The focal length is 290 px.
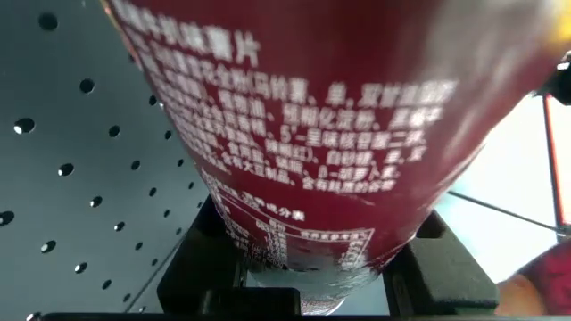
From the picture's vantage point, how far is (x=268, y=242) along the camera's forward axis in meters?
0.06

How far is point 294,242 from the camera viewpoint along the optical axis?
60mm

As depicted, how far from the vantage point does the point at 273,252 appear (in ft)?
0.22

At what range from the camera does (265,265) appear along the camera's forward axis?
0.07m

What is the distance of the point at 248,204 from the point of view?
55 millimetres

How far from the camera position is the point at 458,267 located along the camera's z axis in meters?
0.07

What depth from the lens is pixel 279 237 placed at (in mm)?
60
